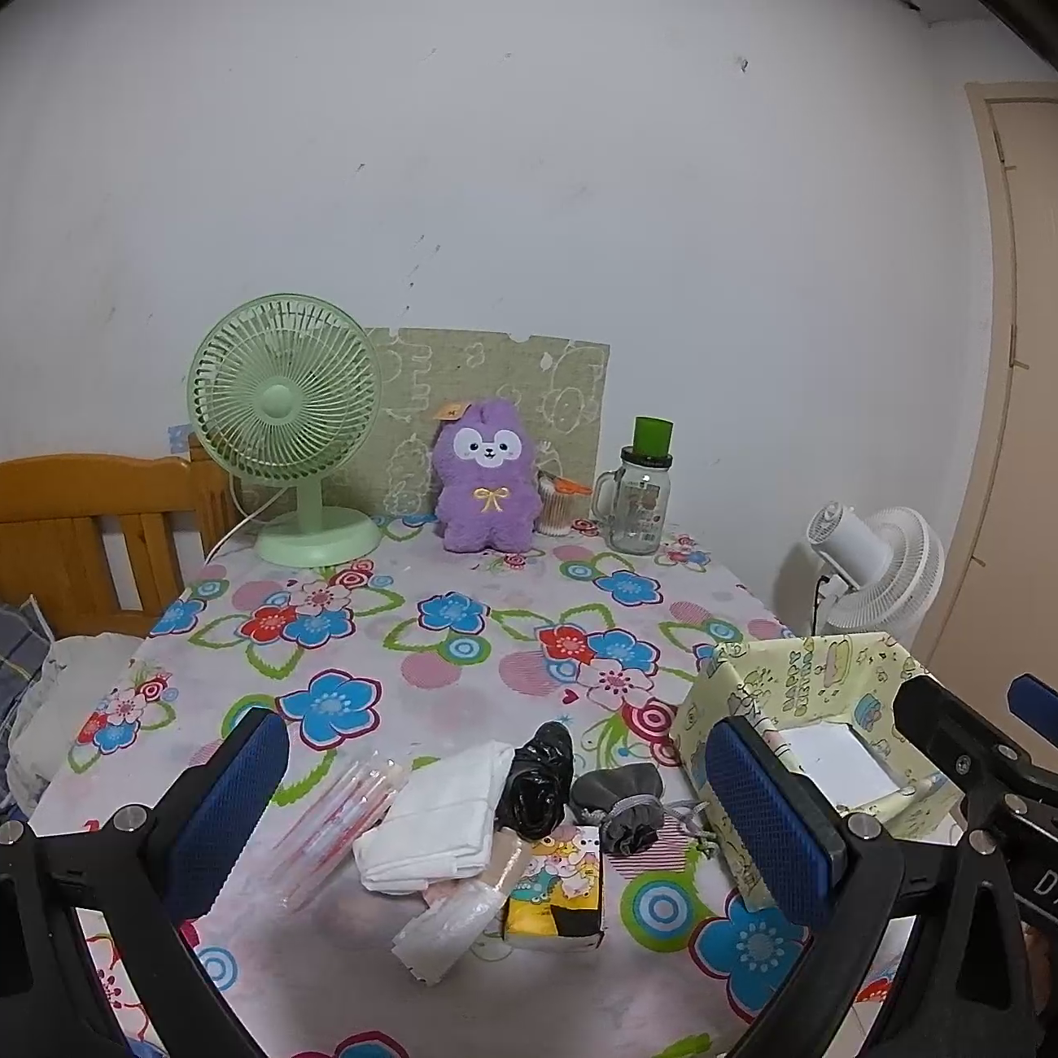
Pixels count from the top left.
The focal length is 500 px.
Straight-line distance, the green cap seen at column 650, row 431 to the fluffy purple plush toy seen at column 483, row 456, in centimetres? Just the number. 22.6
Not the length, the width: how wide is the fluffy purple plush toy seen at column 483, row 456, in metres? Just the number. 0.129
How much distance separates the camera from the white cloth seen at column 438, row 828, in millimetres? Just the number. 210
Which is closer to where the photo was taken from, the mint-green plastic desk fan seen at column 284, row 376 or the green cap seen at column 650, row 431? mint-green plastic desk fan
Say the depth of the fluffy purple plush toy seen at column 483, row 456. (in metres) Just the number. 0.649
